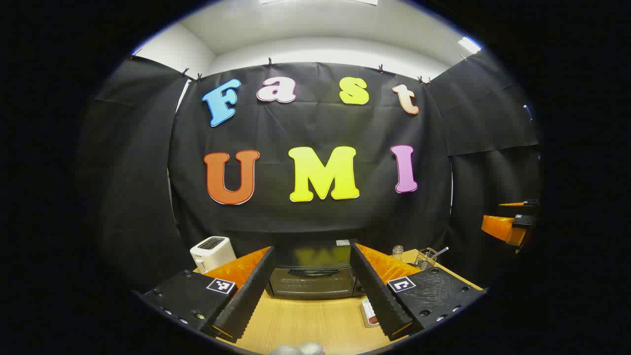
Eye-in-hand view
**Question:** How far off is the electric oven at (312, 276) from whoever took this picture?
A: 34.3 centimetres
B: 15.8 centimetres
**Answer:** A

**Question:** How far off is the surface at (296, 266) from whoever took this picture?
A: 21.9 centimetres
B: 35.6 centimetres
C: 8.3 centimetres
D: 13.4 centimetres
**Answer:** B

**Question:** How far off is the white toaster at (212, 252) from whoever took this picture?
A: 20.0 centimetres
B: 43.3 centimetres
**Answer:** B

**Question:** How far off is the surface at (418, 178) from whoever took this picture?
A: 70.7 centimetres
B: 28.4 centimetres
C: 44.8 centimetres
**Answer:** A

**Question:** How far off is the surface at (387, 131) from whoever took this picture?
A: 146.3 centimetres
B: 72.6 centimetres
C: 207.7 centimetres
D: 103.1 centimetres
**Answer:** B

